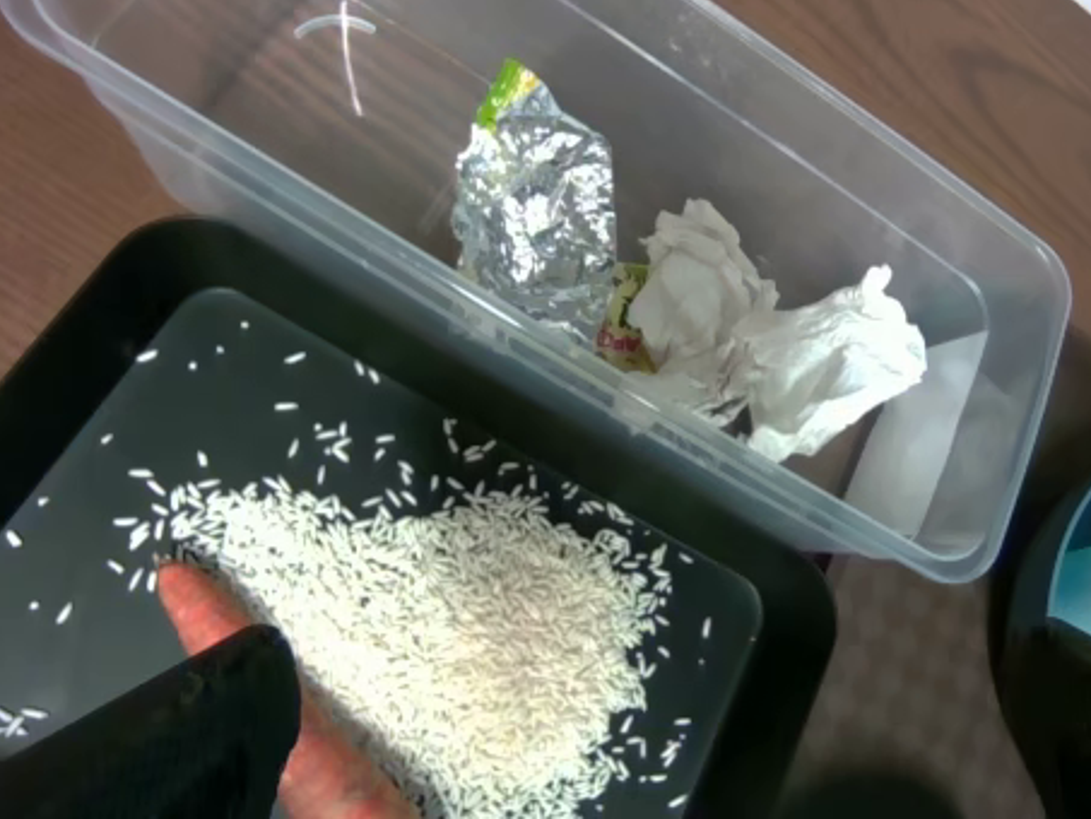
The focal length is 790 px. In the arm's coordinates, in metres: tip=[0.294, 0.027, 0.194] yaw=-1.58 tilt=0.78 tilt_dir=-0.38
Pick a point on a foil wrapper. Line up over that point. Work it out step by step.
Foil wrapper: at (535, 160)
Spot straight below the gripper: (452, 617)
Offset right in the picture ~ 0.015 m
Offset up in the picture ~ 0.161 m
Picture right, in the arm's axes = (cos(yaw), sin(yaw)) = (cos(-1.58), sin(-1.58)) = (-0.009, -1.000)
Picture up, in the arm's axes = (-sin(yaw), cos(yaw)) = (1.000, -0.009)
Move = offset right * picture right + offset up * picture up = 0.015 * (-0.009, -1.000) + 0.161 * (1.000, -0.009) = (0.161, -0.016) m
Goal = tip + move = (0.294, 0.027) + (0.161, -0.016) = (0.455, 0.011) m
Distance to move = sqrt(0.161**2 + (-0.016)**2) = 0.162 m
Lined up before moving (within 0.02 m)? 0.162 >= 0.02, so no
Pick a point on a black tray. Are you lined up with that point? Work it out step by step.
Black tray: at (75, 396)
Spot straight below the gripper: (452, 617)
Offset right in the picture ~ -0.123 m
Offset up in the picture ~ 0.068 m
Picture right, in the arm's axes = (cos(yaw), sin(yaw)) = (cos(-1.58), sin(-1.58)) = (-0.009, -1.000)
Picture up, in the arm's axes = (-sin(yaw), cos(yaw)) = (1.000, -0.009)
Move = offset right * picture right + offset up * picture up = -0.123 * (-0.009, -1.000) + 0.068 * (1.000, -0.009) = (0.069, 0.122) m
Goal = tip + move = (0.294, 0.027) + (0.069, 0.122) = (0.363, 0.149) m
Distance to move = sqrt(0.069**2 + 0.122**2) = 0.140 m
Lined up (within 0.02 m)? 0.140 >= 0.02, so no
